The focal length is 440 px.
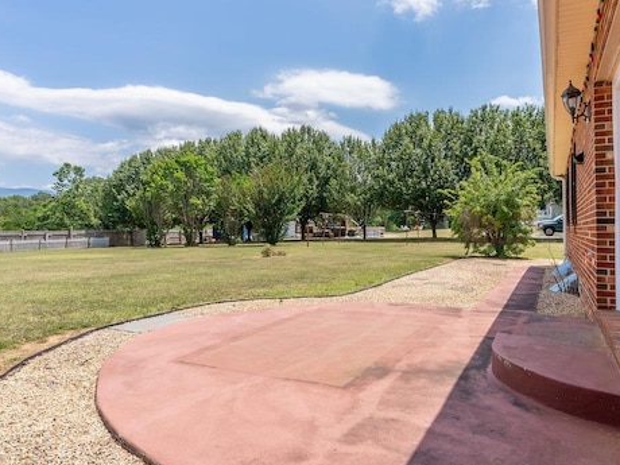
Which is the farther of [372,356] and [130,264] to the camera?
[130,264]

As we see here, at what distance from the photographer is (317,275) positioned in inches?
454

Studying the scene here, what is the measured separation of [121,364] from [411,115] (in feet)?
108

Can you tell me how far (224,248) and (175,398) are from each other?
80.4 feet

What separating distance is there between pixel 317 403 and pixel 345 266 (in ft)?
35.6

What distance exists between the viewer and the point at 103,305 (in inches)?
307

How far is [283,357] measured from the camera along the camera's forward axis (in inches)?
167

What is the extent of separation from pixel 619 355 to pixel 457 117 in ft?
105

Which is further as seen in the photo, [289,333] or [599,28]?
[289,333]

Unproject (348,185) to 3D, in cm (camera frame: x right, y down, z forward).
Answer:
(329, -401, 3648)

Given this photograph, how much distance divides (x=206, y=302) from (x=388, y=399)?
4981 mm

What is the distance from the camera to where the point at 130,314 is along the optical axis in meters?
6.82

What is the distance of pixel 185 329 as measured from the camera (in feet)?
18.3

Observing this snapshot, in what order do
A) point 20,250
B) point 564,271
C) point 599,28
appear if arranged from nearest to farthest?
point 599,28, point 564,271, point 20,250

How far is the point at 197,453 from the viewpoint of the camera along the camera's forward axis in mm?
2511

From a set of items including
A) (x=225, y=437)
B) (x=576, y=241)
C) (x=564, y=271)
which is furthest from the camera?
(x=564, y=271)

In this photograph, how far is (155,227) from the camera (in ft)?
101

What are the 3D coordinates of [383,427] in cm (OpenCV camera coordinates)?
(45, 119, 270)

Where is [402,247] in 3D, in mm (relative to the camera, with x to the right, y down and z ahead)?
(5116, 793, 23830)

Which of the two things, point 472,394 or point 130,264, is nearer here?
point 472,394

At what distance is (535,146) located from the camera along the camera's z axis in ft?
93.0

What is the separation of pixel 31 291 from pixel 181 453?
9016 mm

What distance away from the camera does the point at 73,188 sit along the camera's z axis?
48.3m
